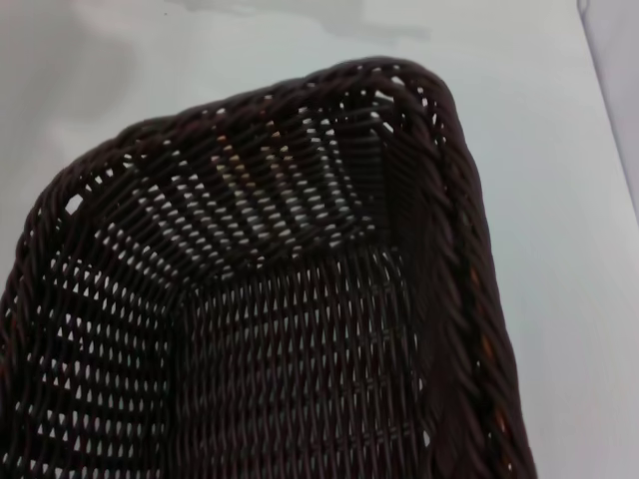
(1) How much distance separates the camera from the spot at (347, 246)? Answer in a sentence.
Solution: I'd estimate 39.7 cm.
